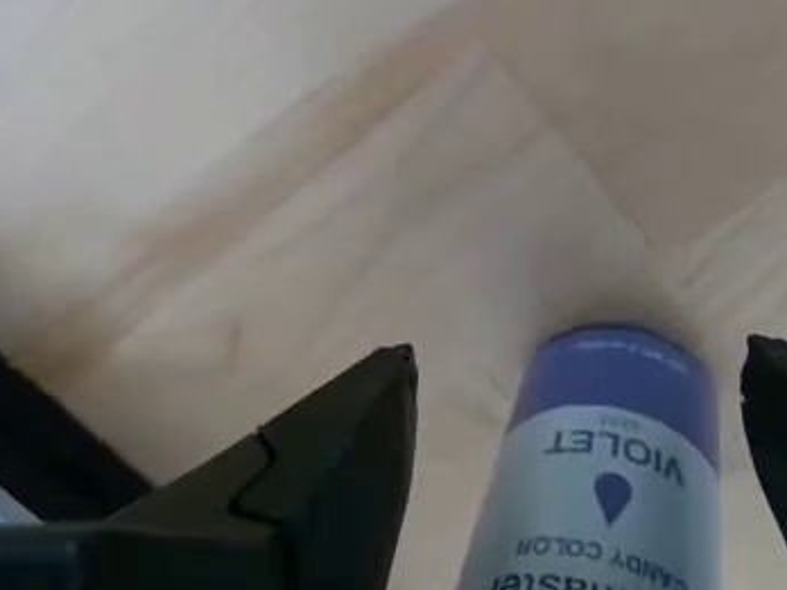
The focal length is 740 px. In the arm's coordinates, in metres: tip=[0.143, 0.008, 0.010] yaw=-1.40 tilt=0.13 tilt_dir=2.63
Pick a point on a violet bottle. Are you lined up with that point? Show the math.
Violet bottle: at (602, 498)
Where the gripper would land: (574, 283)
Error right in the image ≈ 0.004 m
Error up in the image ≈ -0.010 m
Image right, in the arm's axes = (cos(yaw), sin(yaw)) = (cos(-1.40), sin(-1.40)) = (0.170, -0.985)
Image up, in the arm's axes = (-sin(yaw), cos(yaw)) = (0.985, 0.170)
Move = error right × image right + error up × image up = 0.004 × (0.170, -0.985) + (-0.010) × (0.985, 0.170) = (-0.009, -0.006) m
New position = tip + move = (0.143, 0.008) + (-0.009, -0.006) = (0.134, 0.002) m
Length of the move = √((-0.009)² + (-0.006)²) = 0.011 m
Lined up (within 0.02 m)? 0.011 < 0.02, so yes
